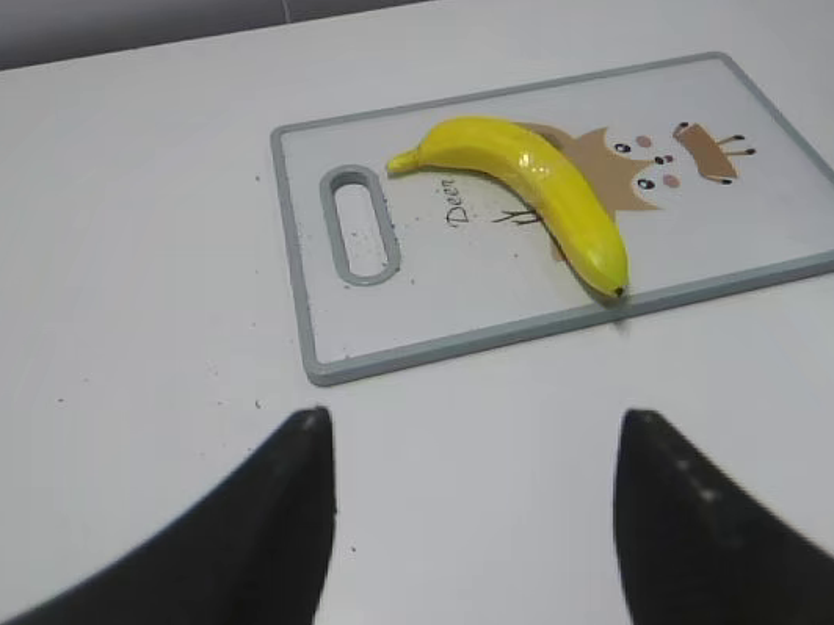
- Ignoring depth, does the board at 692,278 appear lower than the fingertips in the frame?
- No.
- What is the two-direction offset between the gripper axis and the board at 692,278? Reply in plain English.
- Go 13 cm right and 10 cm down.
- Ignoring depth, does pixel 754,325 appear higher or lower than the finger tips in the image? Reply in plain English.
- Pixel 754,325 is higher in the image.
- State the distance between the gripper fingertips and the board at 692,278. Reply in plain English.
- 35 cm, roughly.
